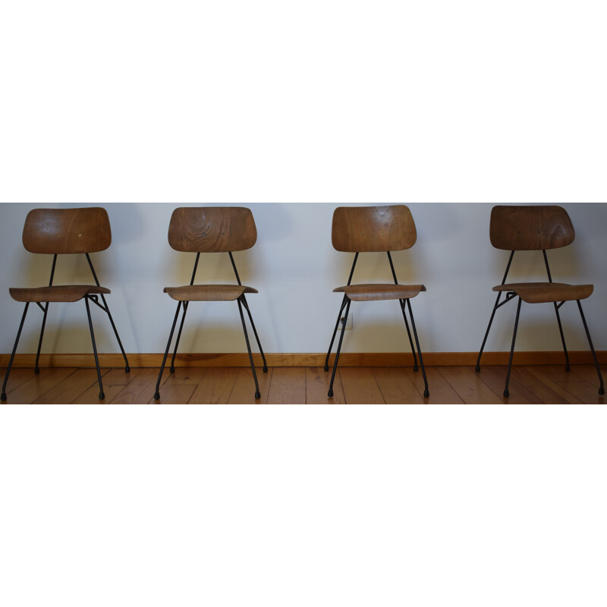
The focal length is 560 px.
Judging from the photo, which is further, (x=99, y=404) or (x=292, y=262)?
(x=292, y=262)

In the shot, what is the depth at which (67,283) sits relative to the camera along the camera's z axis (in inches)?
122

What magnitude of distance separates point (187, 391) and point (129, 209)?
1.11m

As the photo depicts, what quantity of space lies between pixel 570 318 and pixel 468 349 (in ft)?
1.94

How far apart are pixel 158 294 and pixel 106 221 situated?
48 cm

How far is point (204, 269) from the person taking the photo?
10.1ft

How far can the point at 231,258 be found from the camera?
9.55 ft

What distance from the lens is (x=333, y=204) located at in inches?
119

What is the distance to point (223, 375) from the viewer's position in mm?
2908

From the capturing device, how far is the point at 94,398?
8.24 feet

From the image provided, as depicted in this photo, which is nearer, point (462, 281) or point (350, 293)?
point (350, 293)

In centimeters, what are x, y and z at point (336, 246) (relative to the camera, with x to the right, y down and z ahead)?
(17, -29, 283)

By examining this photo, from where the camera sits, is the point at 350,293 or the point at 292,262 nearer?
the point at 350,293

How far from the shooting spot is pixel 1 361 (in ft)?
10.2

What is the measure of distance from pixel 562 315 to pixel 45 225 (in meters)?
2.82

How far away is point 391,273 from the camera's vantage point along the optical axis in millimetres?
3049

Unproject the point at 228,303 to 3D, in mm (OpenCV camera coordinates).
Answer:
(-423, 2, 3113)

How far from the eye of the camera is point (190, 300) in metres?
2.48

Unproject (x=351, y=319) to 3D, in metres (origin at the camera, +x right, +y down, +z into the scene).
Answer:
(0.27, 0.09, 3.09)

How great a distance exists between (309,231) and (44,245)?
1.39 m

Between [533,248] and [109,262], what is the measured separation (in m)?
2.28
